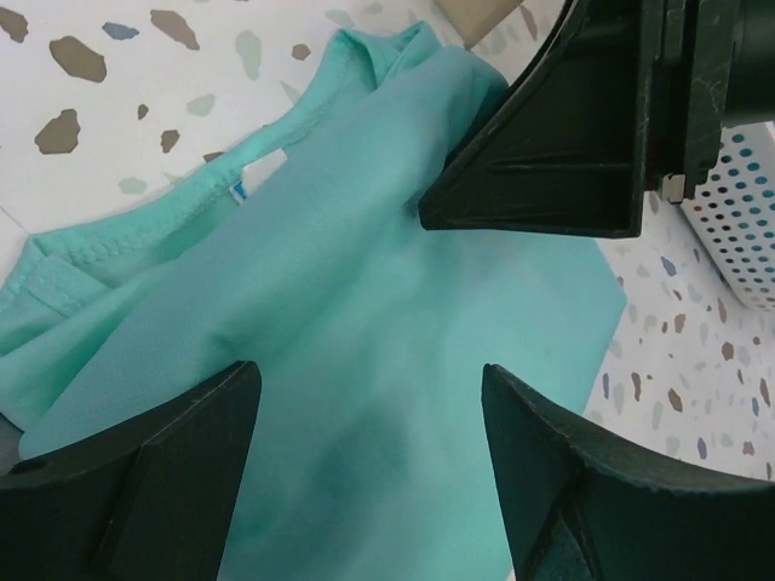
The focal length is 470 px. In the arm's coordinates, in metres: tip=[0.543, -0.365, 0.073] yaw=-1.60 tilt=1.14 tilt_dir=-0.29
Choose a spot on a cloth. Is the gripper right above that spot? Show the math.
Cloth: at (369, 317)
Going straight down, the gripper lands at: (330, 377)
Gap right in the picture ≈ 0.016 m
Gap up in the picture ≈ 0.024 m
Picture right, in the arm's axes = (cos(yaw), sin(yaw)) = (cos(-1.60), sin(-1.60)) = (-0.029, -1.000)
Picture up, in the arm's axes = (-sin(yaw), cos(yaw)) = (1.000, -0.029)
Move = gap right · picture right + gap up · picture up = 0.016 · (-0.029, -1.000) + 0.024 · (1.000, -0.029) = (0.024, -0.017) m
Goal = tip + move = (0.543, -0.365) + (0.024, -0.017) = (0.567, -0.382) m
Distance to move = √(0.024² + (-0.017)²) = 0.029 m
Lined up (within 0.02 m)? 0.029 ≥ 0.02, so no
